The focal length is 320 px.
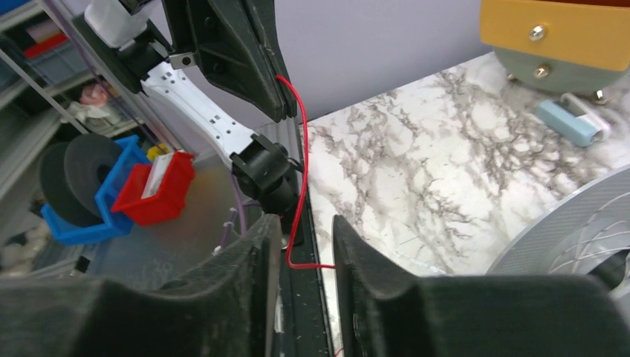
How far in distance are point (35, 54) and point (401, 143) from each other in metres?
2.270

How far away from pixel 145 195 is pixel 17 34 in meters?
1.929

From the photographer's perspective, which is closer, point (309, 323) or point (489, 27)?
point (309, 323)

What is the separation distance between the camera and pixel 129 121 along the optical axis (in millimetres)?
2212

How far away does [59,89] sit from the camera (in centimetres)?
198.8

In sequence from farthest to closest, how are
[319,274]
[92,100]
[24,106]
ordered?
[24,106], [92,100], [319,274]

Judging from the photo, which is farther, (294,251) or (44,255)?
(44,255)

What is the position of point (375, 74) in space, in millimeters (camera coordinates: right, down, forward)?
(139, -251, 763)

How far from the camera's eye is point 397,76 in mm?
771

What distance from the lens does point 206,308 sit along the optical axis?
62mm

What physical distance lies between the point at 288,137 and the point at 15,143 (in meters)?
2.479

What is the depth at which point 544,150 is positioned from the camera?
49.1 cm

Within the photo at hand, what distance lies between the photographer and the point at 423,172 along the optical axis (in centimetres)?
54.7

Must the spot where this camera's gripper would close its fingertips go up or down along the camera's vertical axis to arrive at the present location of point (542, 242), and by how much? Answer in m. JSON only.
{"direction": "down", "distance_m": 0.031}

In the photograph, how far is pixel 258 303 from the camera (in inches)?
4.31

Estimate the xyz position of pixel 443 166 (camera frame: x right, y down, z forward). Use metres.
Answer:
(0.213, -0.024, 0.540)

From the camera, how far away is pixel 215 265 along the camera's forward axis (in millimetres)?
87

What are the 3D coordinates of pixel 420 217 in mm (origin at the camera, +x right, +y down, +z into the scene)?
(158, 56, 489)

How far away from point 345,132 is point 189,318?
660mm

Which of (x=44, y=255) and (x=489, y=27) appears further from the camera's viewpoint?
(x=44, y=255)

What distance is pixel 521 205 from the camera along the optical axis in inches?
17.51

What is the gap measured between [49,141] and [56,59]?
2.132ft

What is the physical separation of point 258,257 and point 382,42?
71.0 cm

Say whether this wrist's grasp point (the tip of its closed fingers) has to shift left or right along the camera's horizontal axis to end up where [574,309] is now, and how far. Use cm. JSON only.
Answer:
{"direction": "right", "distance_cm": 3.0}

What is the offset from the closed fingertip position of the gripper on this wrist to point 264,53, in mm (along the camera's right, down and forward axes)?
(-25, -93, 39)

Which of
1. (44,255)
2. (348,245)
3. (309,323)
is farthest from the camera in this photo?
(44,255)

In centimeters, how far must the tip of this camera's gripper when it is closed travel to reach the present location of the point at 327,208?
42.0
